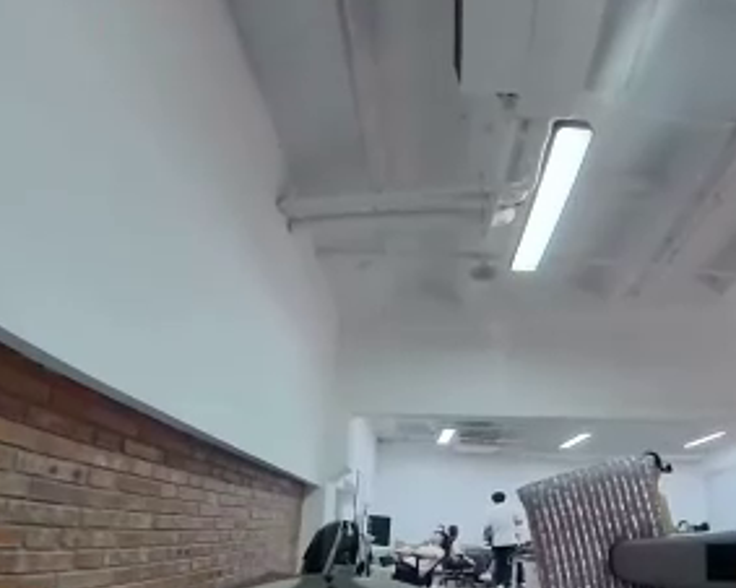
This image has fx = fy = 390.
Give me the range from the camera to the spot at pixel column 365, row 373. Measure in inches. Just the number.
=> 137.2
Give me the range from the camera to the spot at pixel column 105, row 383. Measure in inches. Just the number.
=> 30.7
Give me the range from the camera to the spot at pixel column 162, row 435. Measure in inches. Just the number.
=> 46.3
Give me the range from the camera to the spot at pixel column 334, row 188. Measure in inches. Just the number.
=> 99.8
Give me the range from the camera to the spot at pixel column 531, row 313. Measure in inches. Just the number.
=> 145.1
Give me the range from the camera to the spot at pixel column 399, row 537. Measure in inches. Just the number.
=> 196.2
